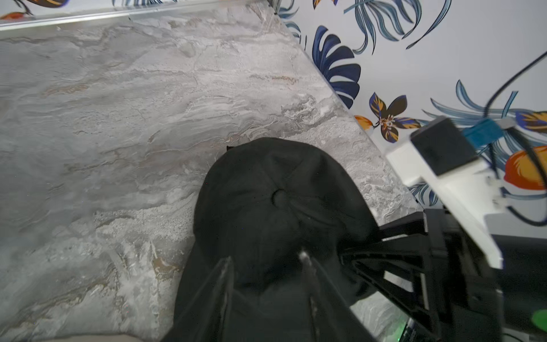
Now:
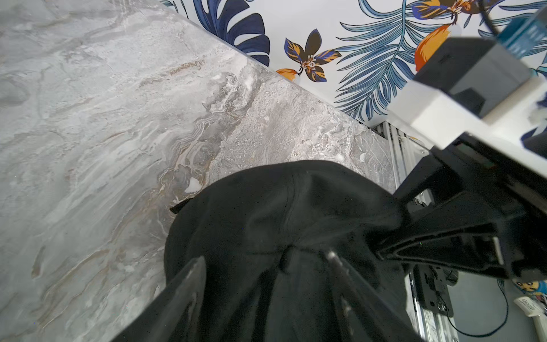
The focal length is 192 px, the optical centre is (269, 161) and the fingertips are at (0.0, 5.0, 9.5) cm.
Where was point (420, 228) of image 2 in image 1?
[377, 247]
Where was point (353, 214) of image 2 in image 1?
[335, 206]
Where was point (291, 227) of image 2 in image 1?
[290, 184]
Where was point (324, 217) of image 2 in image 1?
[315, 198]
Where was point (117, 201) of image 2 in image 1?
[202, 132]
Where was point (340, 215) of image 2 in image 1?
[325, 201]
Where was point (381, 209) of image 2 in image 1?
[358, 215]
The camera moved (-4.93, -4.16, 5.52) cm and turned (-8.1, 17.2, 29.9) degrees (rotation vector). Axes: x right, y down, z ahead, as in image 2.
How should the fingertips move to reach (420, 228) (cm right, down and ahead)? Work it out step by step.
Match in image 1: (377, 247)
Lens distortion: small
Without the rotation = (377, 247) rotated by (8.1, -17.2, -29.9) degrees = (327, 168)
Parallax in x = 327 - 420 = -93 px
Pixels from centre = 327 - 269 = 58 px
Depth = (focal length * move right - pixels from centre * move ahead) / parallax = (192 * (-4.93) - 58 * 5.52) / (-93) = (-946.56 - 320.16) / (-93) = -1266.72 / (-93) = 13.6 cm
Right of the camera ~ 10.7 cm
Down from the camera ~ 4.5 cm
From the fingertips = (right, down, depth) - fingertips = (10.7, 4.5, 13.6) - (0.0, 5.0, 9.5) = (10.7, -0.5, 4.1) cm
Is that point where the fingertips would close? no
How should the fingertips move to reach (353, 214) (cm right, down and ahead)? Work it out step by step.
Match in image 1: (335, 206)
Lens distortion: small
Without the rotation = (335, 206) rotated by (8.1, -17.2, -29.9) degrees = (283, 156)
Parallax in x = 283 - 353 = -70 px
Pixels from centre = 283 - 269 = 14 px
Depth = (focal length * move right - pixels from centre * move ahead) / parallax = (192 * (-4.93) - 14 * 5.52) / (-70) = (-946.56 - 77.28) / (-70) = -1023.84 / (-70) = 14.6 cm
Right of the camera ~ 6.4 cm
Down from the camera ~ 3.8 cm
From the fingertips = (right, down, depth) - fingertips = (6.4, 3.8, 14.6) - (0.0, 5.0, 9.5) = (6.4, -1.2, 5.1) cm
Is that point where the fingertips would close? no
